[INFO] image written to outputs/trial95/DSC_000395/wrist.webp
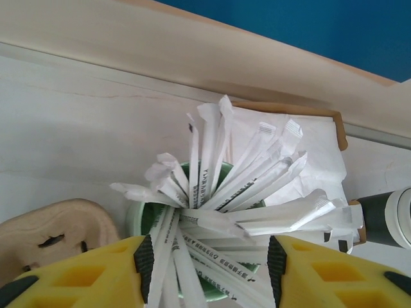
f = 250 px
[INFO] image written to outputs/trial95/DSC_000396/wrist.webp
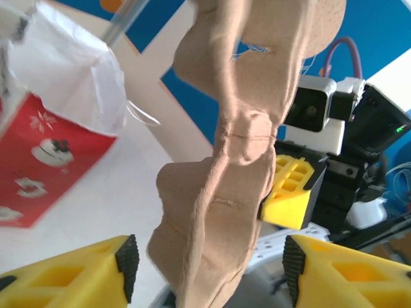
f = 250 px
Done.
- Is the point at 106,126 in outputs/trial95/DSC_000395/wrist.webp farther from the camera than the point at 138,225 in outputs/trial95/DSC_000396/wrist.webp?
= No.
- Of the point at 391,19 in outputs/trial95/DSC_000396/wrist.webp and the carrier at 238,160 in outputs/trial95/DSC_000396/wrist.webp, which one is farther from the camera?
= point at 391,19 in outputs/trial95/DSC_000396/wrist.webp
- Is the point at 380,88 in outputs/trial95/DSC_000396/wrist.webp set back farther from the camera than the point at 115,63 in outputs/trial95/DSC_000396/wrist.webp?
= Yes.
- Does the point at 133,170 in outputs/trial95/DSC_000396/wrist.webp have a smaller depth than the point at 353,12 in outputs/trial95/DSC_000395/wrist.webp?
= No.
